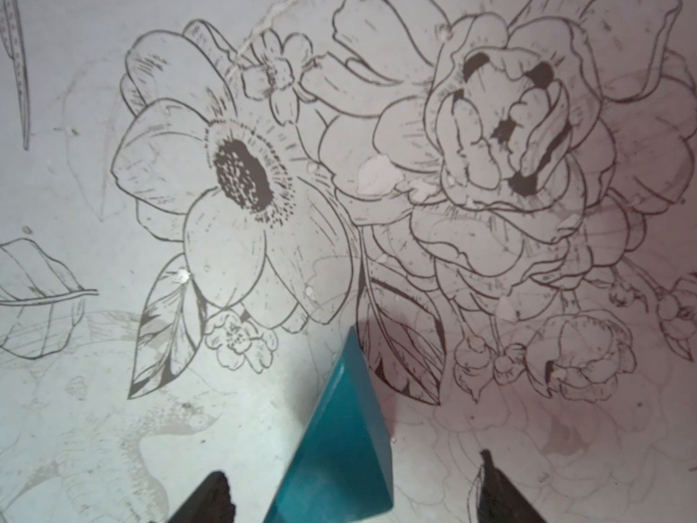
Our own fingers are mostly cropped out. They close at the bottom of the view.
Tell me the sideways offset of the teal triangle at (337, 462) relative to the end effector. With respect to the gripper tips, the lateral displacement of the teal triangle at (337, 462) is 0.2 inches left.
